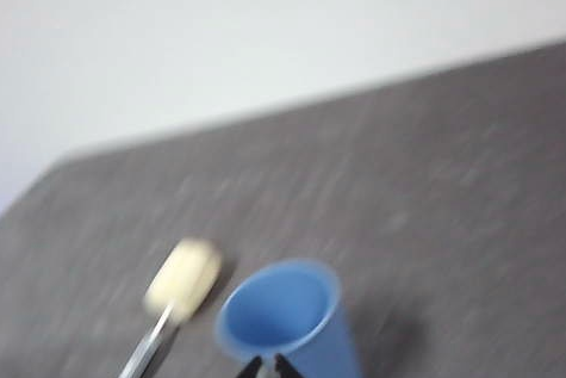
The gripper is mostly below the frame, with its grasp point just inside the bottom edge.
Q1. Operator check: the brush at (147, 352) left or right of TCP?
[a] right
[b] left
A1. [b]

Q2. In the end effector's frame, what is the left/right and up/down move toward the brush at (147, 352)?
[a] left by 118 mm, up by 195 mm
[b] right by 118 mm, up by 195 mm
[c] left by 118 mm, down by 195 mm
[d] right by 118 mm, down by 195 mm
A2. [c]

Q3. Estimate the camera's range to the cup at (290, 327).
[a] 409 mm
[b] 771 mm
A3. [a]

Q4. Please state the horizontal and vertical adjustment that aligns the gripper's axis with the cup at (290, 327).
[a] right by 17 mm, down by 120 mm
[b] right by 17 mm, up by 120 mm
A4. [a]

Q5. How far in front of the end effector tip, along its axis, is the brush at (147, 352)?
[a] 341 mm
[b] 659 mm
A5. [a]

